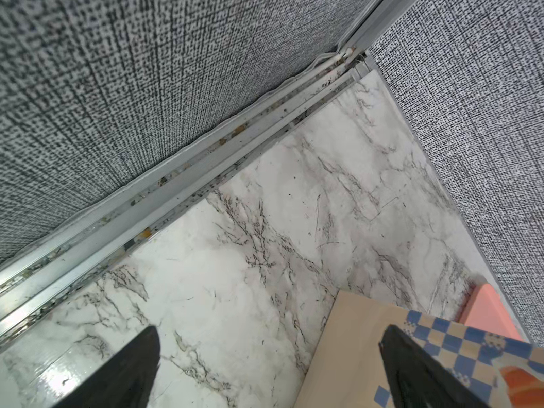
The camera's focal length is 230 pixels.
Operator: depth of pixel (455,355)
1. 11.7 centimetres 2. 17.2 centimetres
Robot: 2
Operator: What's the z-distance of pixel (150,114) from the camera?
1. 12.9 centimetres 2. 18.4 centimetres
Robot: 2
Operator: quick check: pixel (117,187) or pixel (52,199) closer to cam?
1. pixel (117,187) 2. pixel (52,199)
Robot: 2
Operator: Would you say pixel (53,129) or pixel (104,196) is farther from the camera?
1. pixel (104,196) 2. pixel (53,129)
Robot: 1
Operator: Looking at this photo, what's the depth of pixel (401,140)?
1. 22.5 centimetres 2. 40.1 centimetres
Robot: 2
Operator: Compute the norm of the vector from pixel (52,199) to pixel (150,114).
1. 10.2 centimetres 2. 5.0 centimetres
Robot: 1
